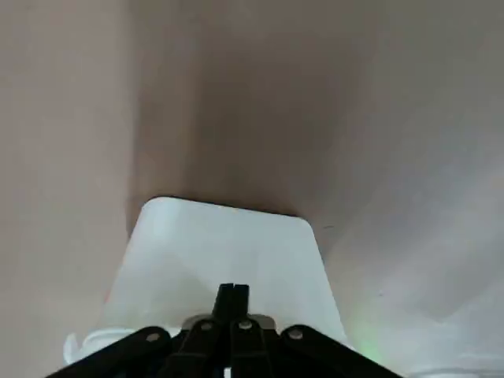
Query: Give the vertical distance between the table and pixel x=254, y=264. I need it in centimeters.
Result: Around 5.7 centimeters
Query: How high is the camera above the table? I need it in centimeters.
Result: Around 16.6 centimeters
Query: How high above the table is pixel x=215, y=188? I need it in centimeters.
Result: Around 0.0 centimeters
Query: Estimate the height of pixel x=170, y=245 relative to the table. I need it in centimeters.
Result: Around 4.9 centimeters
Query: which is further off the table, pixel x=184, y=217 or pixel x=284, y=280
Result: Pixel x=284, y=280
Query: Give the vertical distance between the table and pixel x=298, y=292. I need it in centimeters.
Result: Around 7.4 centimeters
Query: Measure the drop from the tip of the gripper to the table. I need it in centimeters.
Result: Around 8.7 centimeters
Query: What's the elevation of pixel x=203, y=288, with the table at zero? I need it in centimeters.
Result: Around 7.7 centimeters
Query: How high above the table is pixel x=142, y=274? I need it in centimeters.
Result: Around 7.2 centimeters
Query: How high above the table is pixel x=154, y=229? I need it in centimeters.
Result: Around 3.7 centimeters
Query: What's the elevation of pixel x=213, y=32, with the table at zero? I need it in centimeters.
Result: Around 0.0 centimeters
